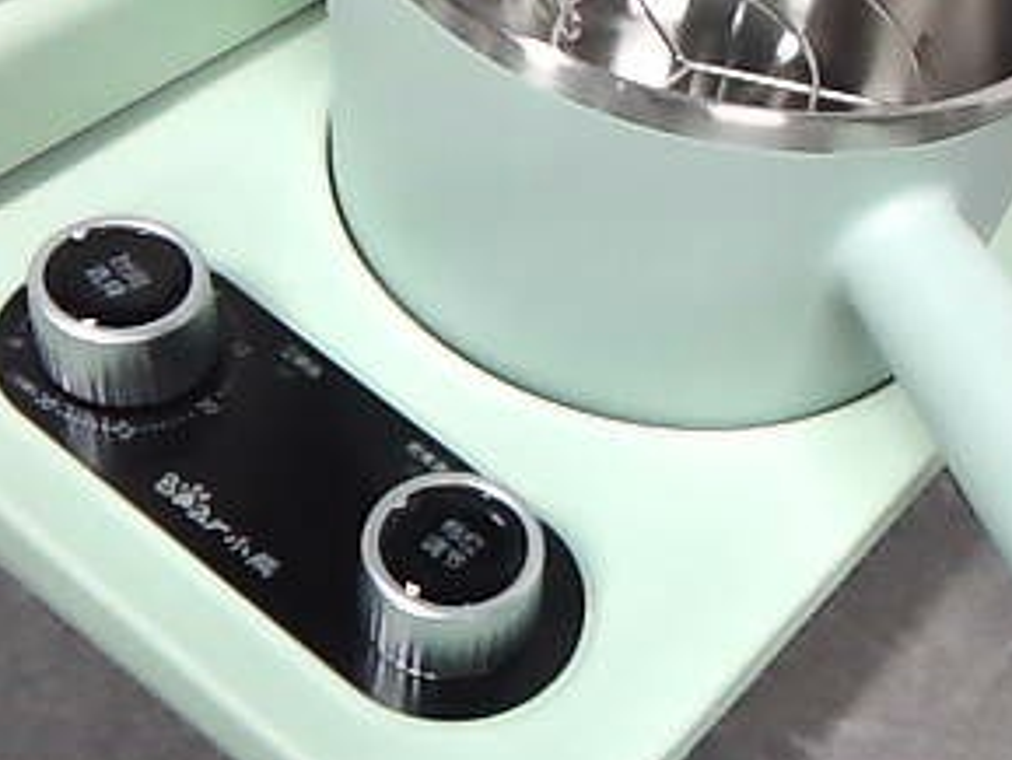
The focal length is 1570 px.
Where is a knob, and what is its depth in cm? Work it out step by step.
Position in the image: (124, 316)
Edge pixels: (124, 218), (124, 408)
Size in pixels = 408 − 218 = 190 px
Physical size ≈ 3.7 cm
Depth = focal length × physical size ÷ size in pixels = 1570 × 3.7 ÷ 190 = 30.6 cm
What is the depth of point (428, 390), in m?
0.325
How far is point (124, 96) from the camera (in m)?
0.345
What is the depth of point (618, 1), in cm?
36.7
